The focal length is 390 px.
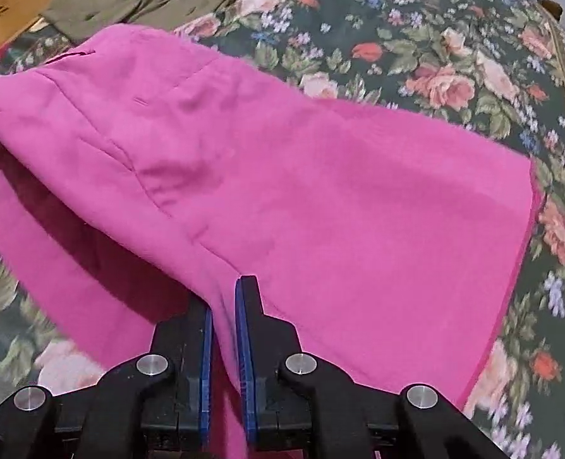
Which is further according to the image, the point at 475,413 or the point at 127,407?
the point at 475,413

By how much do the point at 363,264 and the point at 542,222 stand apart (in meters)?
0.17

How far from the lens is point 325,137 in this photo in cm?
23.5

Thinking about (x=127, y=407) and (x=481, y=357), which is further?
(x=481, y=357)

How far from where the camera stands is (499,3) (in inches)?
16.11

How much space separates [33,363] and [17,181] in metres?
0.10

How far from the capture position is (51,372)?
0.12 metres

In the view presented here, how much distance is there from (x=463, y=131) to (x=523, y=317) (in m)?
0.14

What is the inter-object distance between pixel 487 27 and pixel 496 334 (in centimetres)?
36.6

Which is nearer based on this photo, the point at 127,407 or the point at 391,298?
the point at 127,407

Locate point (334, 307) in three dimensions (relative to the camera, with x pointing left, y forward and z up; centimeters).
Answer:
(-2.3, 16.8, -3.4)

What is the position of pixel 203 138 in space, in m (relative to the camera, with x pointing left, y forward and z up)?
(0.044, 0.212, 0.051)

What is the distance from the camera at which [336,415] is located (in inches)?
2.78

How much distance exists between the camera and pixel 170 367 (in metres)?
0.08

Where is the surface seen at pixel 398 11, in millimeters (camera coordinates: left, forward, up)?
(-130, 350, 221)

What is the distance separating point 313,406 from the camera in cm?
7.4

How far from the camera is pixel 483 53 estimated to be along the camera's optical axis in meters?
0.33

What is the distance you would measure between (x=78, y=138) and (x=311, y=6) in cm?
29.5

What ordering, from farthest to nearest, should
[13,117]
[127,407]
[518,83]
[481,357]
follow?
[518,83] > [481,357] > [13,117] > [127,407]

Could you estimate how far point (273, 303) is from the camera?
0.535 ft

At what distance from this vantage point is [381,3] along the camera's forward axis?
355 millimetres

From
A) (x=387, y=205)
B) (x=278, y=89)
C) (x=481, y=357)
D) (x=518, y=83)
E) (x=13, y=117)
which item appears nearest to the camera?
(x=13, y=117)

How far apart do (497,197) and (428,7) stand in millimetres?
260
